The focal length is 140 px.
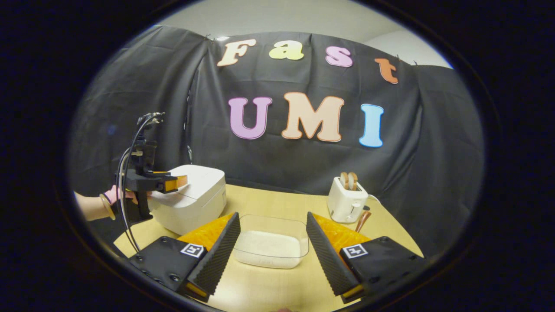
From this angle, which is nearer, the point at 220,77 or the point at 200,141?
the point at 220,77

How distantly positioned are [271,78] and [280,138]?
434 millimetres

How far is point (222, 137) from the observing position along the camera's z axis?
0.829 metres

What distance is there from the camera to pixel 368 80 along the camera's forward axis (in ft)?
2.065

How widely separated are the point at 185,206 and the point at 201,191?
3.14 inches

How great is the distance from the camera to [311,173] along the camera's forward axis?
0.839 metres

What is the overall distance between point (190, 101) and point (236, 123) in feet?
1.273

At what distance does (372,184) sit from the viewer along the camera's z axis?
0.751 m

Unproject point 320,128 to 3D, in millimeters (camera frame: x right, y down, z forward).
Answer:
(252, -212, 767)

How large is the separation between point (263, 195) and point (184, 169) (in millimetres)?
429

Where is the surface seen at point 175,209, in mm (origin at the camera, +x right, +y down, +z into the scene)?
(-248, 136, 243)

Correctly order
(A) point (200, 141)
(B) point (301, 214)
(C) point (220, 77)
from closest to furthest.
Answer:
(B) point (301, 214) < (C) point (220, 77) < (A) point (200, 141)

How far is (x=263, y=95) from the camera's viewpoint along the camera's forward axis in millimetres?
741

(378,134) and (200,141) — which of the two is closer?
(378,134)

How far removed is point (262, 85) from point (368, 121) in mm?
706

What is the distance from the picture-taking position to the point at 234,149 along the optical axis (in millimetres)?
862

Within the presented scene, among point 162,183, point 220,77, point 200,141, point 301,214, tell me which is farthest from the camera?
point 200,141

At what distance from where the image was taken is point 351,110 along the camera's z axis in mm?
705

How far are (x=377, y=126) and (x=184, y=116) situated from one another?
1.277 m

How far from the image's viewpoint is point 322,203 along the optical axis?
661 millimetres

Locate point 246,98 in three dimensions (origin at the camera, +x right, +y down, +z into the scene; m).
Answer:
(-0.195, -0.427, 0.749)

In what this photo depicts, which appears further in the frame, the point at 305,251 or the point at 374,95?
the point at 374,95

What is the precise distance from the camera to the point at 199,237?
0.081 meters
